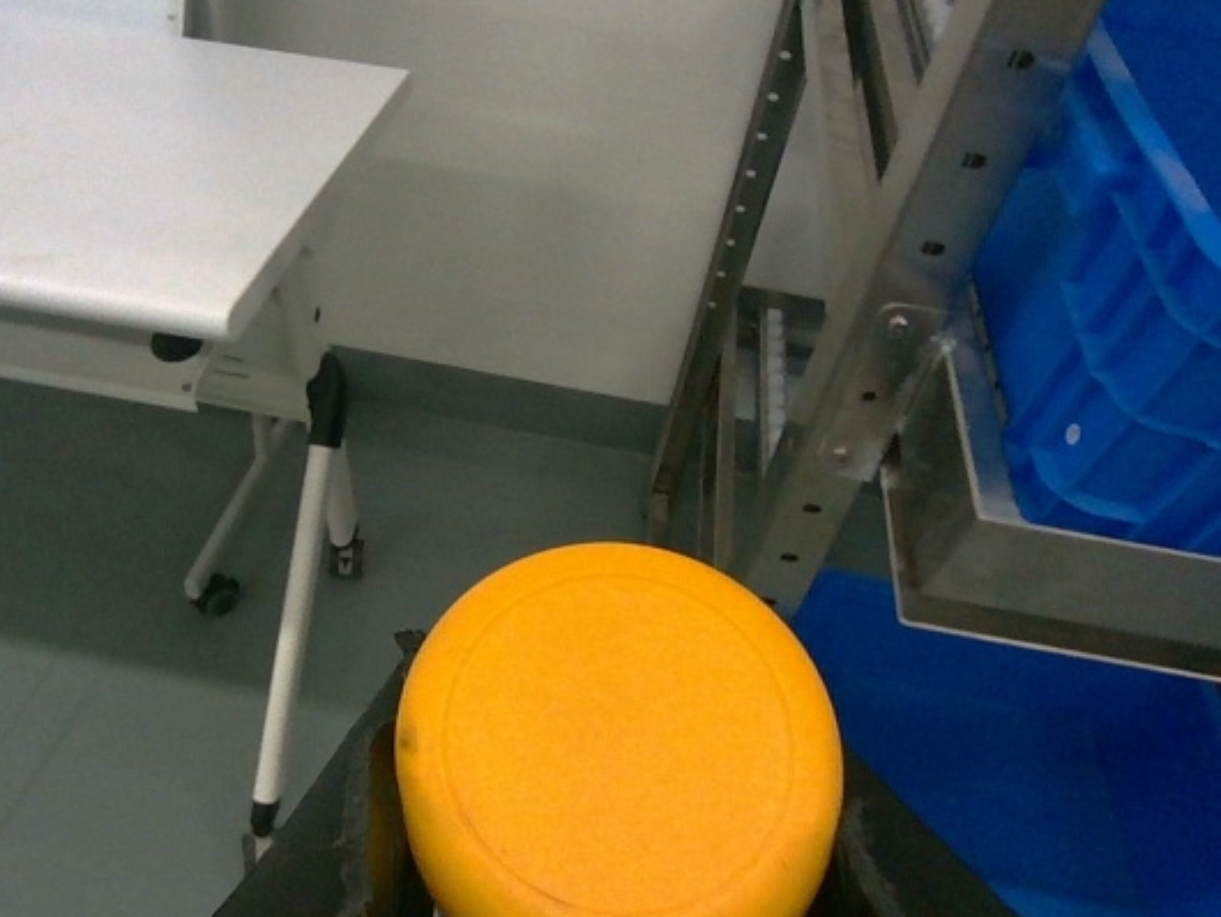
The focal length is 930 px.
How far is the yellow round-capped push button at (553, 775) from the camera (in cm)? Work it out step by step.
Actual size ≈ 3.5 cm
Edges: (399, 775), (839, 775)
Size in the image = 839 - 399 = 440 px
Distance = focal length × actual size / size in the image = 930 × 3.5 / 440 = 7.4 cm
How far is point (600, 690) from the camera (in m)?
0.073
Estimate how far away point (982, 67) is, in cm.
43.0
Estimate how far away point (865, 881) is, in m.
0.066
